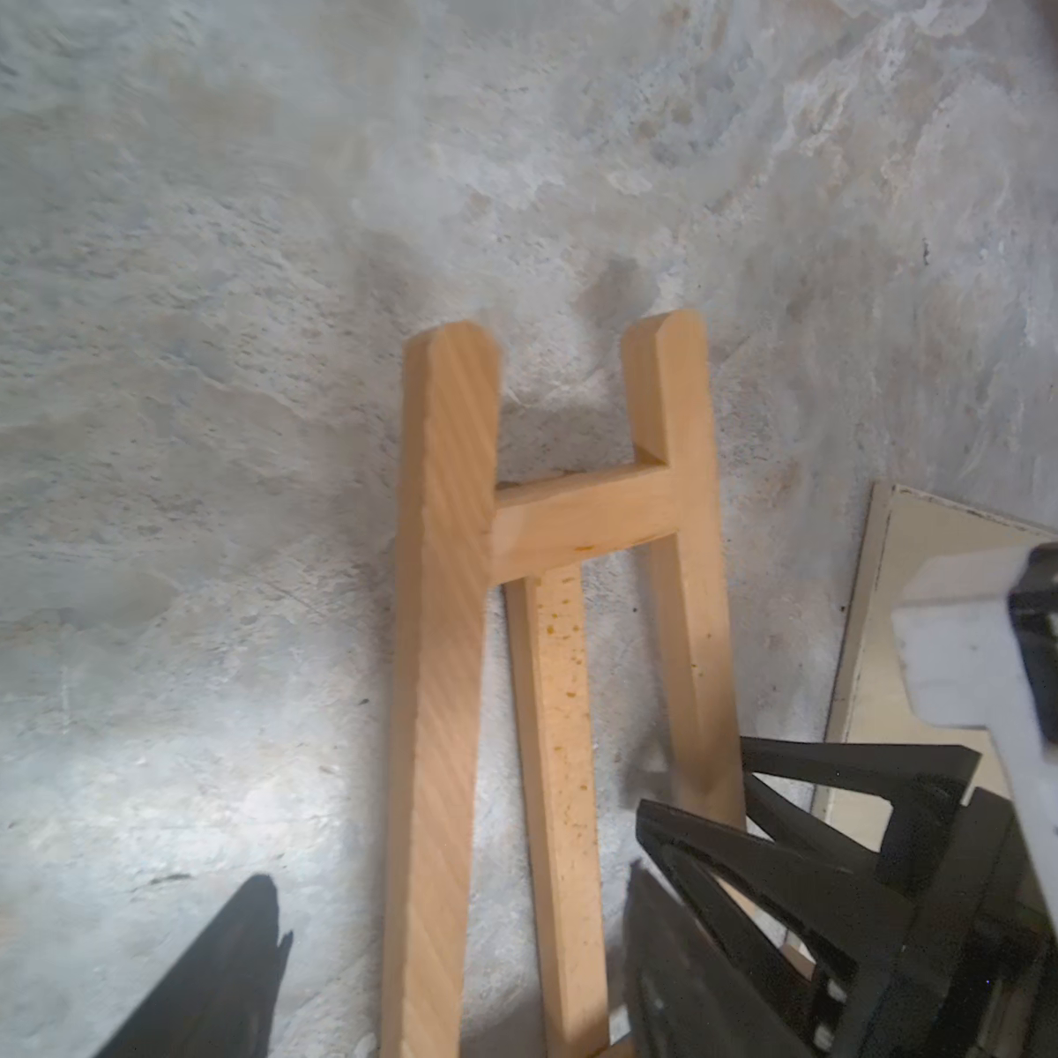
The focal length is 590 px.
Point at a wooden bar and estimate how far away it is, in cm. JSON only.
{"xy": [541, 600], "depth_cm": 16.7}
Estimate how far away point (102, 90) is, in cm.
11.9
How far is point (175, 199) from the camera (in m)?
0.127
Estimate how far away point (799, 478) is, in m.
0.231
